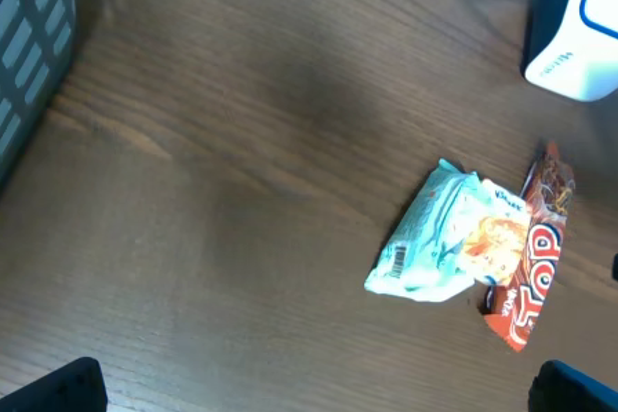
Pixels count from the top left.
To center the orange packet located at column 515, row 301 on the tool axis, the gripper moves 16 centimeters to the right and 14 centimeters down.
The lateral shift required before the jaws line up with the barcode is 6 centimeters to the right.
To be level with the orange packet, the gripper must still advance 22 centimeters.
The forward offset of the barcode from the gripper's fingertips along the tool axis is 23 centimeters.
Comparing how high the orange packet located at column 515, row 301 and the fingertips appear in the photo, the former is higher.
